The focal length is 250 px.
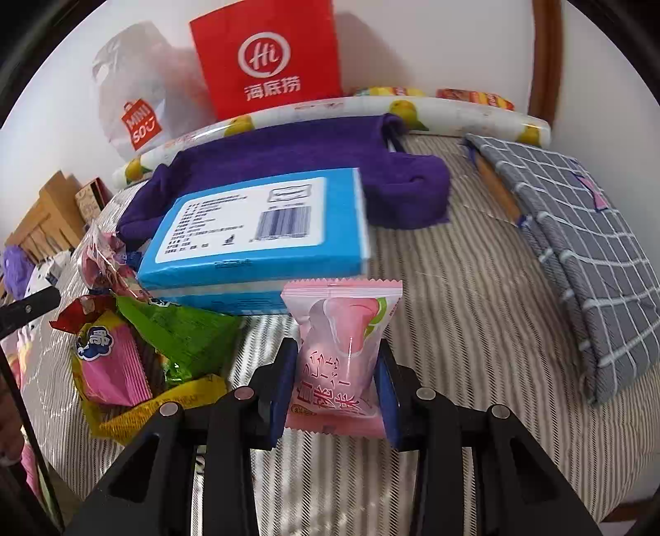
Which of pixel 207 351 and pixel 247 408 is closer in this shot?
pixel 247 408

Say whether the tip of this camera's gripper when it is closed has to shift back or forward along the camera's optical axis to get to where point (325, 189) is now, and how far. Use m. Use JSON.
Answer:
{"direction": "forward", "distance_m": 0.026}

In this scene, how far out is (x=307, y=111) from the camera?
0.311 m

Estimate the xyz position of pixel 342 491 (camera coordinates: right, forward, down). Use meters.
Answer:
(0.004, 0.101, 0.112)

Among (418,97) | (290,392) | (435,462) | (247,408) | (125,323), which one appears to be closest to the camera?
(435,462)

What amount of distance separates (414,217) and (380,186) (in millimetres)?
40

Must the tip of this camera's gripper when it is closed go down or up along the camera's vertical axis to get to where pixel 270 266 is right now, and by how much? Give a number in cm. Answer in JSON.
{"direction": "up", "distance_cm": 4.4}

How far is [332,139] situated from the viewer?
31.6 centimetres

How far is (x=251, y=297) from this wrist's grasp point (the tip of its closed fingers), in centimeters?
6.5

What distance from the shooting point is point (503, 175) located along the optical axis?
0.672 feet

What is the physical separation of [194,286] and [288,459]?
0.389 ft

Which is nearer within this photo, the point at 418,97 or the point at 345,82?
the point at 418,97

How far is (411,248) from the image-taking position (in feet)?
0.649

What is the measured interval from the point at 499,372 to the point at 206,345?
183 mm

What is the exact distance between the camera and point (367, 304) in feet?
0.321

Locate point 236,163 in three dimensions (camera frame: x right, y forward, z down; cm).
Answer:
(-14.5, 32.2, -17.1)

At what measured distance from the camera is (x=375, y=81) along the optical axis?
1.309 ft

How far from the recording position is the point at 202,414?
0.066m

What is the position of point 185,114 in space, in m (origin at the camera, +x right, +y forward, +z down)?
(-0.273, 0.327, -0.301)

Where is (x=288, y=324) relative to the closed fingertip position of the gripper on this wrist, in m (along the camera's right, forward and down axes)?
(-0.032, 0.036, -0.007)

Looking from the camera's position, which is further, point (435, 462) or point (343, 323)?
point (343, 323)

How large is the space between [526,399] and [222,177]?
0.395 m

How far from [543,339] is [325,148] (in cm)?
32.8

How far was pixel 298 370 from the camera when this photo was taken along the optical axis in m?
0.103

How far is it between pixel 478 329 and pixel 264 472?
161 millimetres

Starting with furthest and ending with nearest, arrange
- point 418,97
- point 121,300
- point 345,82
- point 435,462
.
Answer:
point 345,82 → point 418,97 → point 121,300 → point 435,462

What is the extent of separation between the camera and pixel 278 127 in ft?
1.054
